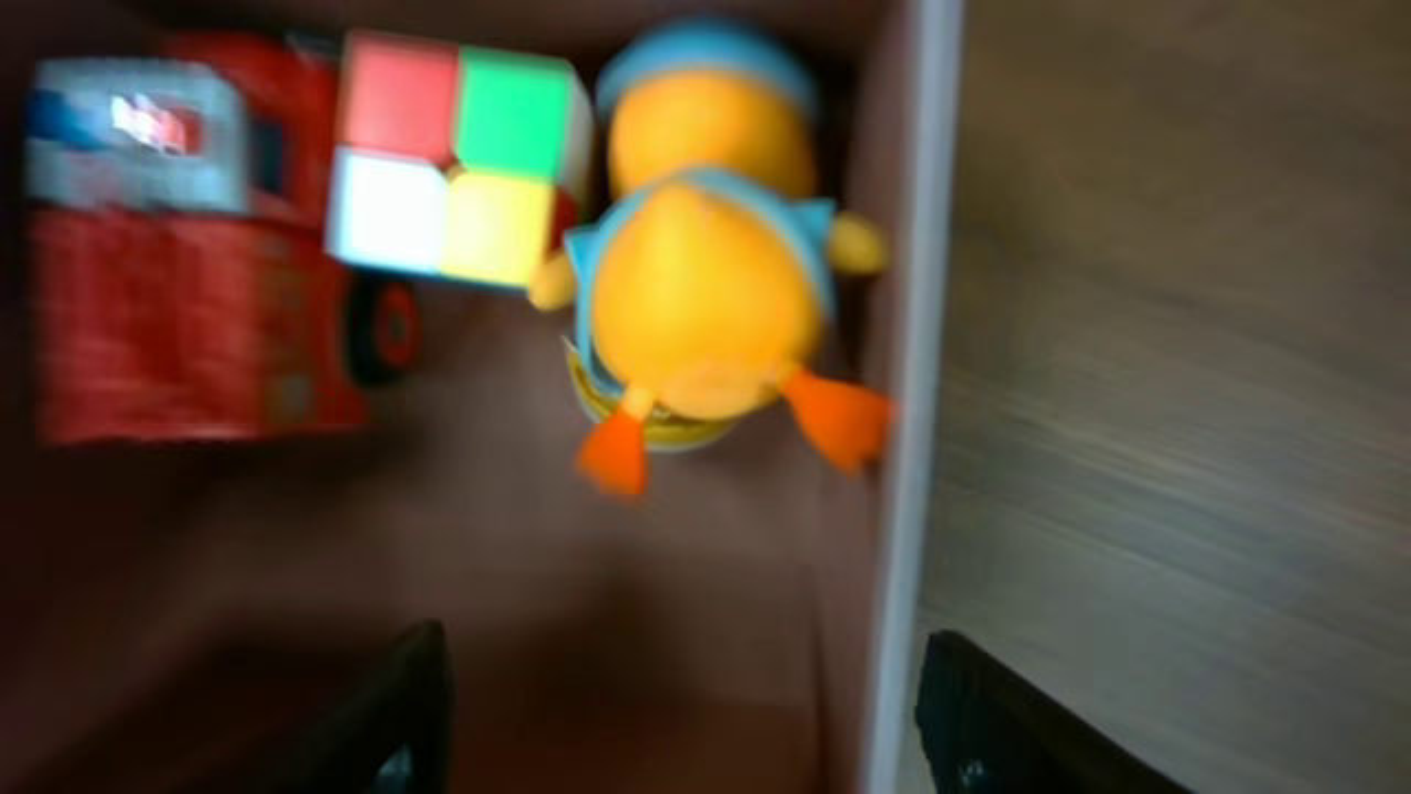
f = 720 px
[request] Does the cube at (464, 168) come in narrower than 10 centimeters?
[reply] yes
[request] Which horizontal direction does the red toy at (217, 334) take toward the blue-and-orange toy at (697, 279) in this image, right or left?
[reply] right
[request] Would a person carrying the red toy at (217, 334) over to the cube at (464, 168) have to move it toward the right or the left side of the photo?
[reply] right
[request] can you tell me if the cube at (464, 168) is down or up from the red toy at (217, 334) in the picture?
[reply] up
